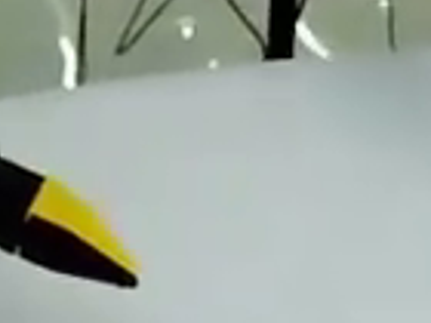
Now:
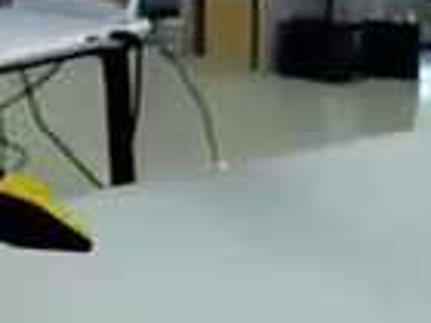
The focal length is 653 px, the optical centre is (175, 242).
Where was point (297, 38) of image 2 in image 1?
out of view
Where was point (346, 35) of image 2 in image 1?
out of view
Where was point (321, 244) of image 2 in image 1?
out of view
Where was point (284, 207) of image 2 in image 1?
out of view
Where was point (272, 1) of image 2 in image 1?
out of view
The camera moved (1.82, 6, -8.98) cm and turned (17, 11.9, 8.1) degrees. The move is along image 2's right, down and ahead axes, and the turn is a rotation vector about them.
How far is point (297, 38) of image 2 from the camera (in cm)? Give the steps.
Same point in image 1: out of view, so can't triangulate
Depth ≈ 487.7 cm
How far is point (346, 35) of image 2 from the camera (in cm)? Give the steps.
Same point in image 1: out of view, so can't triangulate
Depth ≈ 474.7 cm
